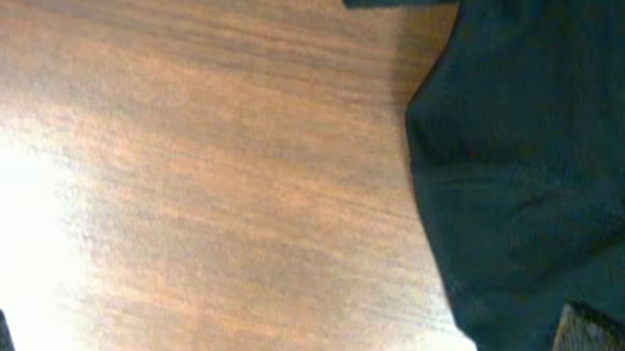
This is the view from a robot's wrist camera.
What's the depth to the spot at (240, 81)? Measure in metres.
0.33 meters.
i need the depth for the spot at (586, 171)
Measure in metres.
Depth: 0.33 meters.
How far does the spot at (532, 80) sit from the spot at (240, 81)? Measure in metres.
Looks like 0.17 meters.
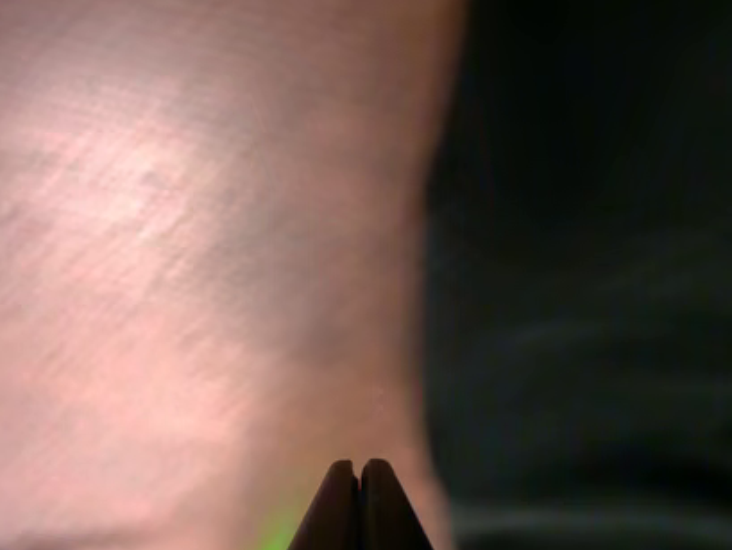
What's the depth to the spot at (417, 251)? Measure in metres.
0.09 meters.
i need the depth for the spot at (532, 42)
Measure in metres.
Depth: 0.07 meters.
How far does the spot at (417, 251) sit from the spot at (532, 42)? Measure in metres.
Looks like 0.03 meters.
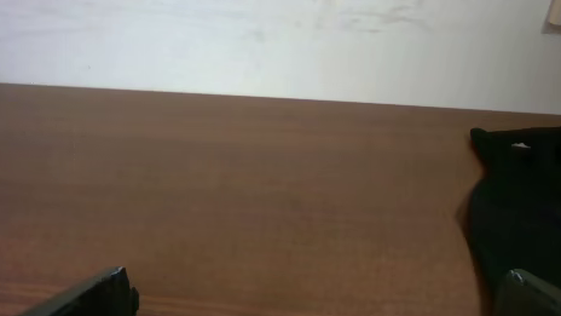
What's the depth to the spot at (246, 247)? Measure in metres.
0.35 meters.
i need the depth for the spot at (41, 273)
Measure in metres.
Depth: 0.33 meters.
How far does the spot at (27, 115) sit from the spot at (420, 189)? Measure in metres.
Looks like 0.52 meters.
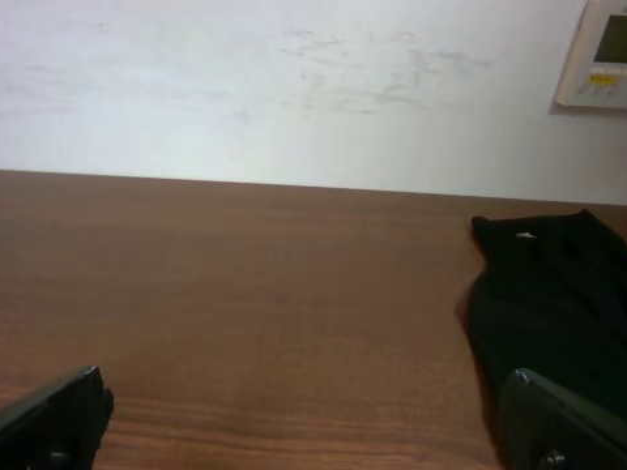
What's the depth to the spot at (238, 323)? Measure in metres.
0.36 meters.
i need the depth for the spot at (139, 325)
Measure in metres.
Depth: 0.35 meters.
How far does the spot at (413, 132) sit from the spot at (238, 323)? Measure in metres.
Looks like 0.37 meters.
